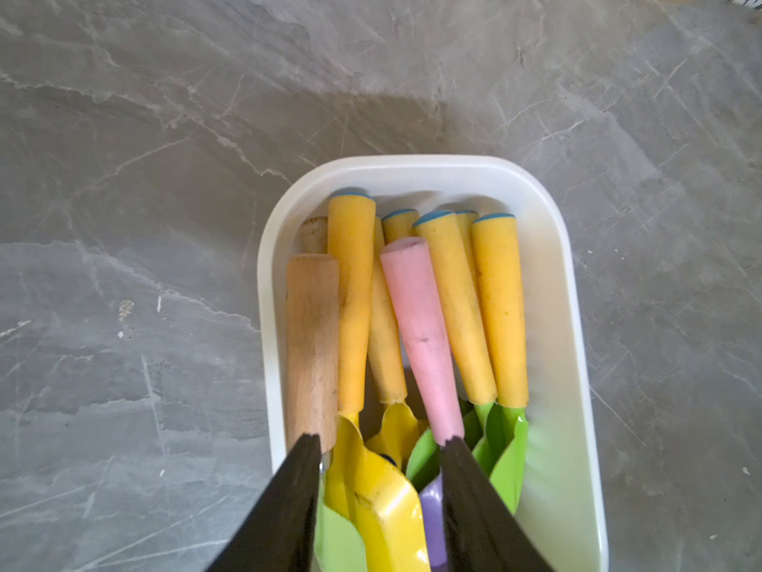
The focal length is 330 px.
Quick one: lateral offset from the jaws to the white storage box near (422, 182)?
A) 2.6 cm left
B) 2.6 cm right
B) 2.6 cm right
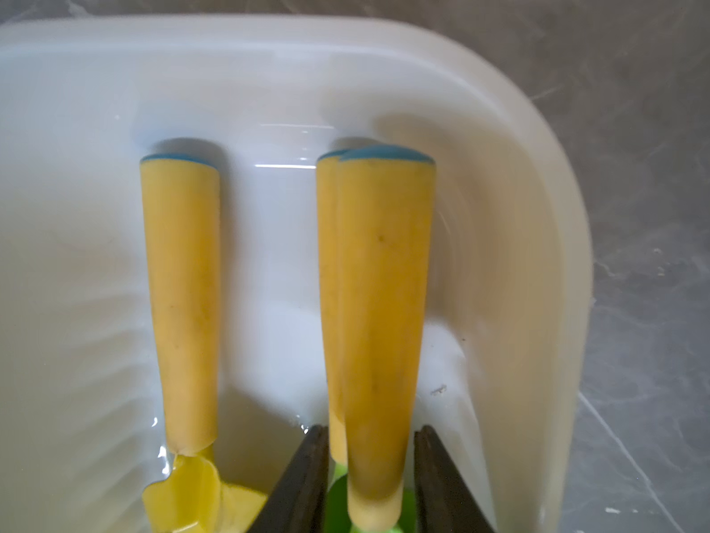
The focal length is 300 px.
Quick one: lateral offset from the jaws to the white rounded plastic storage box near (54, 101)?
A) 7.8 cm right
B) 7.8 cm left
B) 7.8 cm left
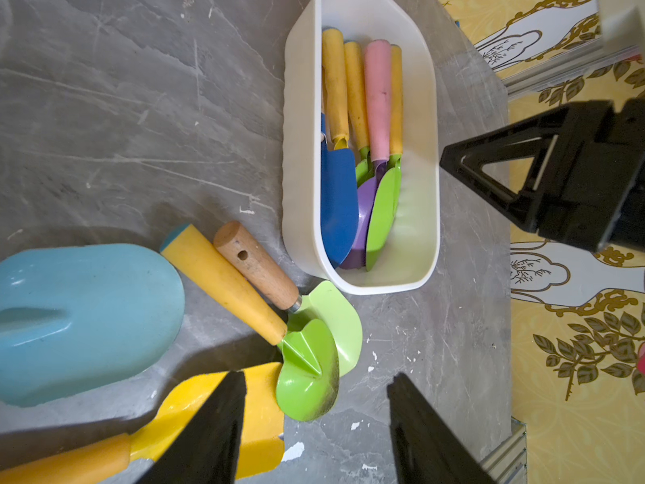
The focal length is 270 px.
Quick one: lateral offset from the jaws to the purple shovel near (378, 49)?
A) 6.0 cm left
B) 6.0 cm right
B) 6.0 cm right
